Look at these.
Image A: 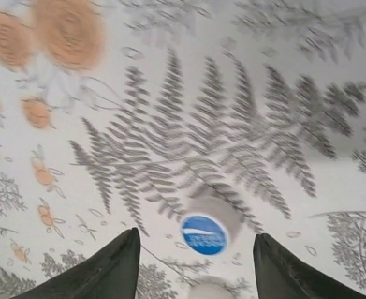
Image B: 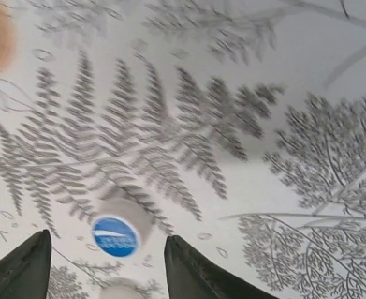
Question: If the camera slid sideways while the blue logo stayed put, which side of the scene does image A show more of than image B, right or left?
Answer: Left

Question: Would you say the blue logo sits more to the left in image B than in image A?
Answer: Yes

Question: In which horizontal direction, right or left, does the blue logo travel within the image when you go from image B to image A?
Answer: Right

